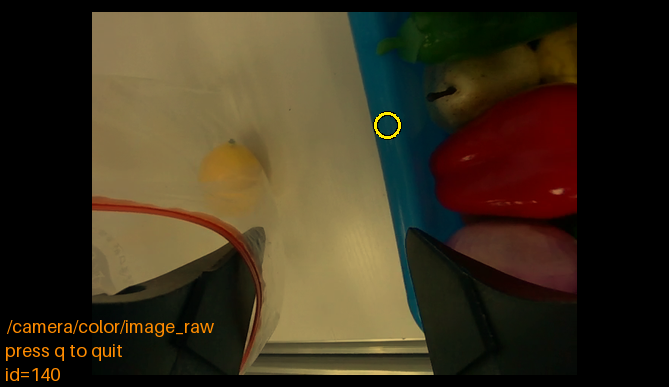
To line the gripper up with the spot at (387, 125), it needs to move 3 centimeters to the right.
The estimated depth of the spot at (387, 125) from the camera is 16 centimeters.
